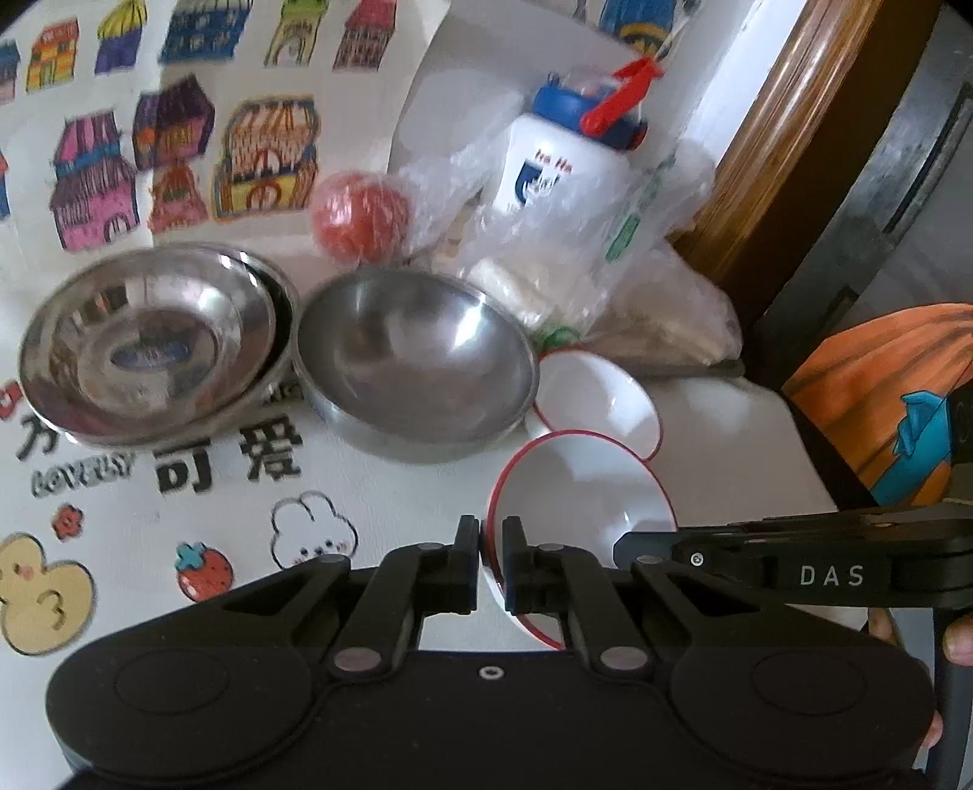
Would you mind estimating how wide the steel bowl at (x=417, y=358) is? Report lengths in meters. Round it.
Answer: around 0.12 m
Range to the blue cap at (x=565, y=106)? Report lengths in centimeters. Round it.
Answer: around 29 cm
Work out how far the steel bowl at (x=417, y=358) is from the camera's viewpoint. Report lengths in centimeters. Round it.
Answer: around 23 cm
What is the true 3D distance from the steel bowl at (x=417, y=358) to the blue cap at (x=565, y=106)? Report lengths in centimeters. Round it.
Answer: around 24 cm
